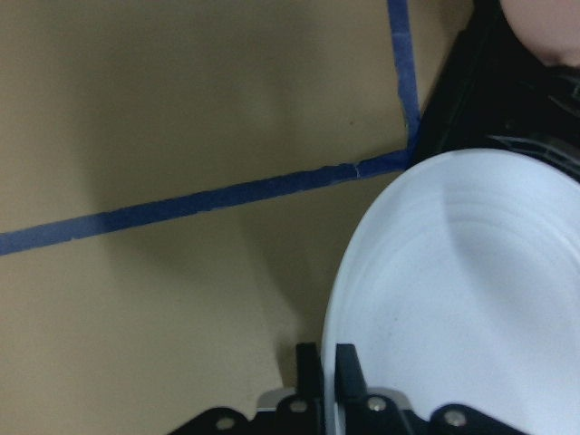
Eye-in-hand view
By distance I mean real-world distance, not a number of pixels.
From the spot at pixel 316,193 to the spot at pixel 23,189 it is 13 cm.
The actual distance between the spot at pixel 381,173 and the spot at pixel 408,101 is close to 4 cm.
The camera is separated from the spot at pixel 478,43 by 19 cm.
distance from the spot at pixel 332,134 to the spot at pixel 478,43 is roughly 8 cm
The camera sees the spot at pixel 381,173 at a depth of 21 cm.
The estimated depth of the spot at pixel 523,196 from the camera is 19 cm.
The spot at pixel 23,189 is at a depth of 18 cm.
